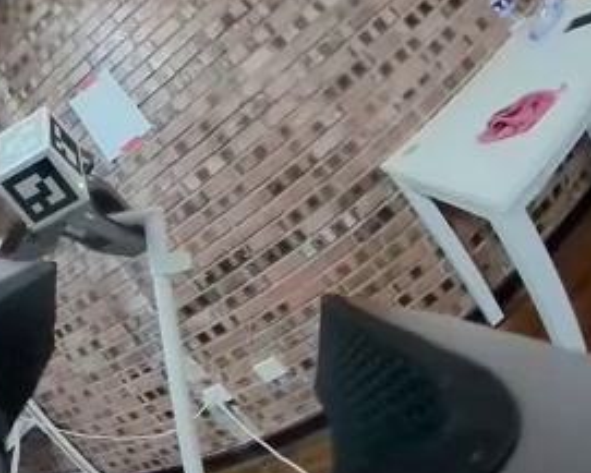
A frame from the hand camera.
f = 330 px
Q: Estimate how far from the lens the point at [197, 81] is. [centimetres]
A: About 97.5 centimetres.
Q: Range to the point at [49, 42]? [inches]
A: About 33.8 inches.
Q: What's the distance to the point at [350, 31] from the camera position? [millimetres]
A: About 974 millimetres.
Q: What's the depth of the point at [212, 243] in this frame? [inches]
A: About 45.2 inches.
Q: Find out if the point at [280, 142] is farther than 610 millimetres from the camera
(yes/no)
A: Yes.
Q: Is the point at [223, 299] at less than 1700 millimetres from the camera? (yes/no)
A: Yes.
